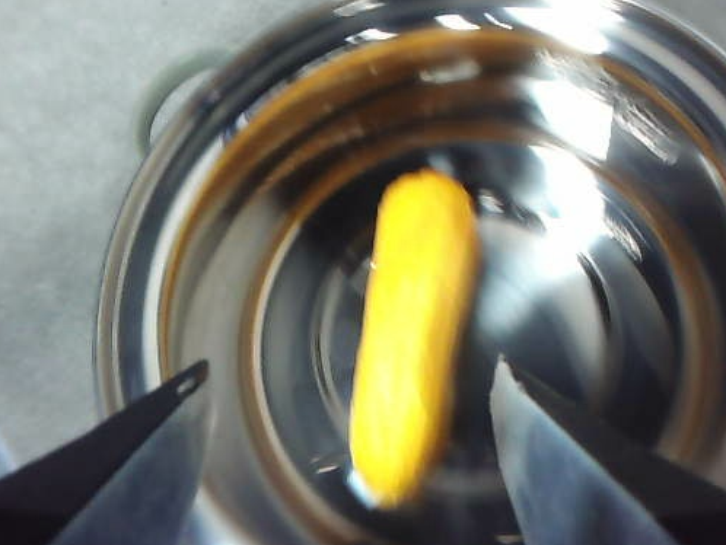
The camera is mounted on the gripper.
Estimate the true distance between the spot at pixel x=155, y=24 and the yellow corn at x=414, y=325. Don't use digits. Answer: thirty-three centimetres
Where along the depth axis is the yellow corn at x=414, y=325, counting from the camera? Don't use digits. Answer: twenty-six centimetres
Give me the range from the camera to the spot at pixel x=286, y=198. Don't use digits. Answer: thirty-one centimetres
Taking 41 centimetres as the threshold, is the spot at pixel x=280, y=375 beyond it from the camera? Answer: no
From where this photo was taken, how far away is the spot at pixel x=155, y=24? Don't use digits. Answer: forty-six centimetres
